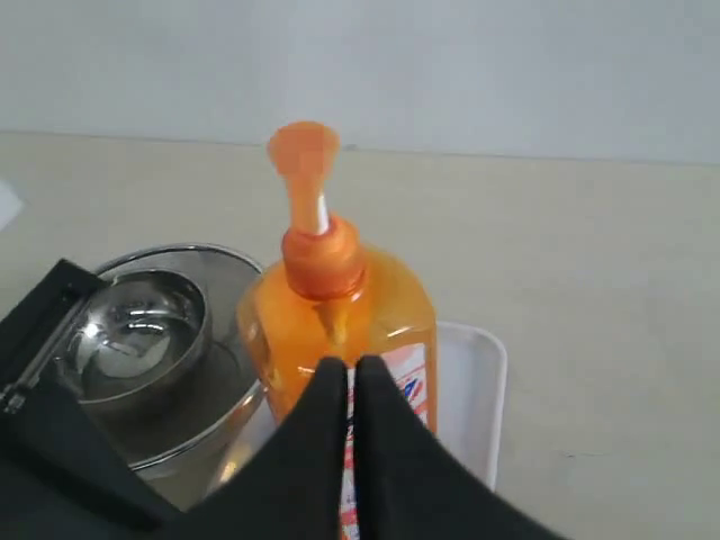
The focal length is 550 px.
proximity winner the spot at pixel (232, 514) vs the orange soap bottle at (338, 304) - the spot at pixel (232, 514)
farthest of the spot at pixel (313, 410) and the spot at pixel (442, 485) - the spot at pixel (313, 410)
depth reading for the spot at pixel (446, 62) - 62.1 centimeters
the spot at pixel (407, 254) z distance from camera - 57.4 centimeters
